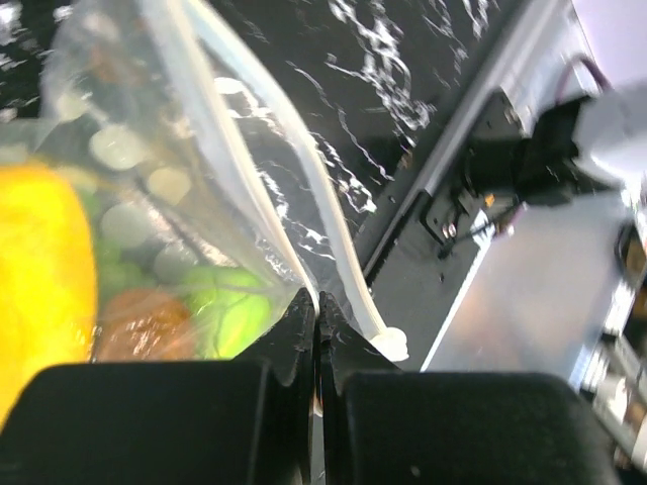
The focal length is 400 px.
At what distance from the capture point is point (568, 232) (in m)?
0.595

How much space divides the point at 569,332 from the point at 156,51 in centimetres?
68.1

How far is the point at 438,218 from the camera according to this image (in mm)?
424

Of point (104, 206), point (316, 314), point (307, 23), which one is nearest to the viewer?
point (316, 314)

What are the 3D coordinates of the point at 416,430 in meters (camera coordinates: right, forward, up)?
(0.007, 0.031, -0.015)

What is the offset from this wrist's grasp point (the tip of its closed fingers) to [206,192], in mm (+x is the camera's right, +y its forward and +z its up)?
(-72, 95, 53)

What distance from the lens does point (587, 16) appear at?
0.552m

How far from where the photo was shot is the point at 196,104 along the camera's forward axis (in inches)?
10.15

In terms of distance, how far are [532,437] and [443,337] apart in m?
0.452

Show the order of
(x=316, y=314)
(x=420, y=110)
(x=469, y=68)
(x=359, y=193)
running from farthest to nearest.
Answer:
1. (x=469, y=68)
2. (x=420, y=110)
3. (x=359, y=193)
4. (x=316, y=314)

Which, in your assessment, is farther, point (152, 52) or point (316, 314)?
point (152, 52)

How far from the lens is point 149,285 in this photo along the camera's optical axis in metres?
0.231

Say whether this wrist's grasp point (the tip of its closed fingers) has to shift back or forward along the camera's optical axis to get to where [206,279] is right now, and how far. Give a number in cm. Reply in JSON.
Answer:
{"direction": "forward", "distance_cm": 8.9}

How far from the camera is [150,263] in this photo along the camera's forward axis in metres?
0.233

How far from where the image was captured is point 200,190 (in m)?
0.245

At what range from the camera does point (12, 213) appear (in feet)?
0.593

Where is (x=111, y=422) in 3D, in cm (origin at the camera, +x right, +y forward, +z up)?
(-1.7, 3.1, -1.4)

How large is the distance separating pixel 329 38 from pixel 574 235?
497 millimetres

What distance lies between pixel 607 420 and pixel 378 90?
2.295 feet

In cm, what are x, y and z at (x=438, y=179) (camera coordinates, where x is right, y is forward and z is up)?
(12.2, 42.4, 7.2)

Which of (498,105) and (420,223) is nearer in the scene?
(420,223)

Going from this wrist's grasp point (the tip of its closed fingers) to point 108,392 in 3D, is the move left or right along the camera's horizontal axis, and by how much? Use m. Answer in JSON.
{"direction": "left", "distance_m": 0.016}

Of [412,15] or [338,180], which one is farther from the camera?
[412,15]

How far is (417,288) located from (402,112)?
0.603ft

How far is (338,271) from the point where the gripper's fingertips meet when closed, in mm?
222

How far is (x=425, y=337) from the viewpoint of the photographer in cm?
43.8

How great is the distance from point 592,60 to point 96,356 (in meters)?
0.740
